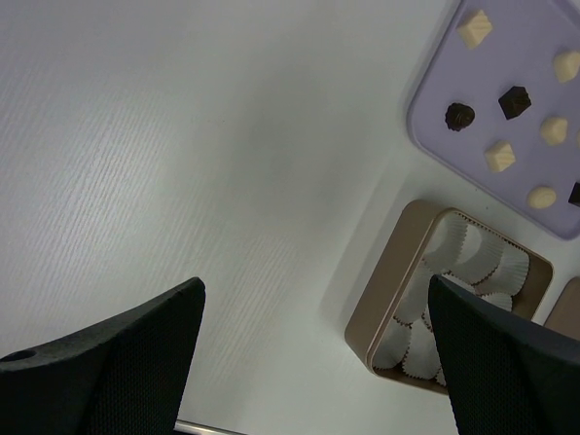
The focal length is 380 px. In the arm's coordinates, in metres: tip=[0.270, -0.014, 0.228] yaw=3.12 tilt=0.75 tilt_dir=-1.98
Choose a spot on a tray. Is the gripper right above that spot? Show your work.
Tray: pixel (532, 29)
Going straight down, the gripper lands at: (235, 212)
Offset right in the picture: about 0.326 m
Offset up in the picture: about 0.189 m
Picture right, in the arm's axes = (cos(yaw), sin(yaw)) = (cos(3.12), sin(3.12)) = (-1.000, 0.022)
Picture up, in the arm's axes = (-sin(yaw), cos(yaw)) = (-0.022, -1.000)
Move = offset right * picture right + offset up * picture up = 0.326 * (-1.000, 0.022) + 0.189 * (-0.022, -1.000) = (-0.330, -0.182) m
Target = tip + move = (0.270, -0.014) + (-0.330, -0.182) = (-0.060, -0.196) m
Distance to move = sqrt((-0.330)^2 + (-0.182)^2) = 0.377 m
Lined up (within 0.02 m)? 0.377 >= 0.02, so no
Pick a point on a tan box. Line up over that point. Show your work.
Tan box: pixel (420, 218)
Going straight down, the gripper lands at: (235, 212)
Offset right in the picture: about 0.178 m
Offset up in the picture: about -0.009 m
Picture right, in the arm's axes = (cos(yaw), sin(yaw)) = (cos(3.12), sin(3.12)) = (-1.000, 0.022)
Picture up, in the arm's axes = (-sin(yaw), cos(yaw)) = (-0.022, -1.000)
Move = offset right * picture right + offset up * picture up = 0.178 * (-1.000, 0.022) + (-0.009) * (-0.022, -1.000) = (-0.178, 0.013) m
Target = tip + move = (0.270, -0.014) + (-0.178, 0.013) = (0.092, -0.001) m
Distance to move = sqrt((-0.178)^2 + 0.013^2) = 0.178 m
Lined up before moving (within 0.02 m)? 0.178 >= 0.02, so no
